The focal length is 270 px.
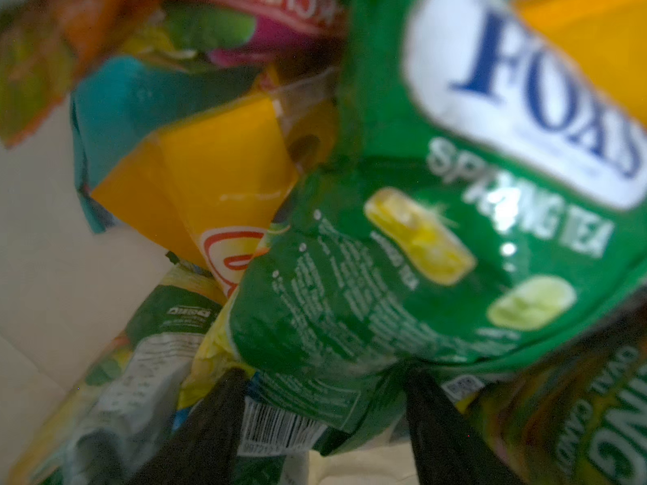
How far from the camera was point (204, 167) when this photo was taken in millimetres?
69

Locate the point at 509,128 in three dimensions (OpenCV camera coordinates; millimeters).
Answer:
(27, -15, 38)

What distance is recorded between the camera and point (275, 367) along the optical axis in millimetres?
78

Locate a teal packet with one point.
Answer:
(132, 105)

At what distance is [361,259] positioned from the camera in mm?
51

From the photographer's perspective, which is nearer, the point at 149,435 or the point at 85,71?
the point at 85,71

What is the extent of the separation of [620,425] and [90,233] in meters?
0.22

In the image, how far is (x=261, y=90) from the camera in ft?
0.20

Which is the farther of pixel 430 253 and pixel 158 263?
pixel 158 263

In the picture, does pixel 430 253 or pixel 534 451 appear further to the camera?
pixel 534 451

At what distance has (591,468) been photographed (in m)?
0.07

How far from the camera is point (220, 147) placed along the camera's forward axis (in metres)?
0.07

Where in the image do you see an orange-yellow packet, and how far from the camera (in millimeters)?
(224, 180), 71 millimeters

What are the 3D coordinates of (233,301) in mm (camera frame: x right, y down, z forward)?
(-26, 15, 78)

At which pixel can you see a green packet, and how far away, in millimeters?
(434, 260), 45 millimeters

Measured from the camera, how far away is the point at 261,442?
0.315 feet

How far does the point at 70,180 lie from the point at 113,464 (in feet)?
0.43

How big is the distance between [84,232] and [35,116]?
12.5 cm

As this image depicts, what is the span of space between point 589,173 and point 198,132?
0.08 meters

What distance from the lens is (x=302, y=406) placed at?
0.302 ft
